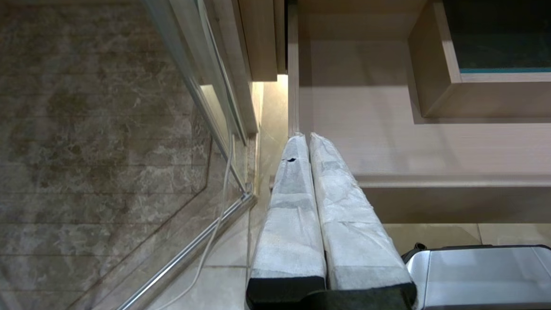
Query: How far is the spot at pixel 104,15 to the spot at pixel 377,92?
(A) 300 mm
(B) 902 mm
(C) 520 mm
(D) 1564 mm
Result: (B) 902 mm
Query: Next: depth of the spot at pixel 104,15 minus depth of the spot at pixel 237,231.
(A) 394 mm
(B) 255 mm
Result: (B) 255 mm
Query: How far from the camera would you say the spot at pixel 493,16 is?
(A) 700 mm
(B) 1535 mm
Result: (A) 700 mm
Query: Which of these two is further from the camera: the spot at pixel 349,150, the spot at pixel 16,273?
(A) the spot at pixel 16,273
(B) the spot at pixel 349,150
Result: (A) the spot at pixel 16,273
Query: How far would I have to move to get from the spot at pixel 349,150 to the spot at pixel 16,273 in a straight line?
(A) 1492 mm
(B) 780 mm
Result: (B) 780 mm
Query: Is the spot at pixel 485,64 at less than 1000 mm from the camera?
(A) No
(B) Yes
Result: (B) Yes
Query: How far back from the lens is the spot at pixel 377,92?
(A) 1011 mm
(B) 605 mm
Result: (B) 605 mm
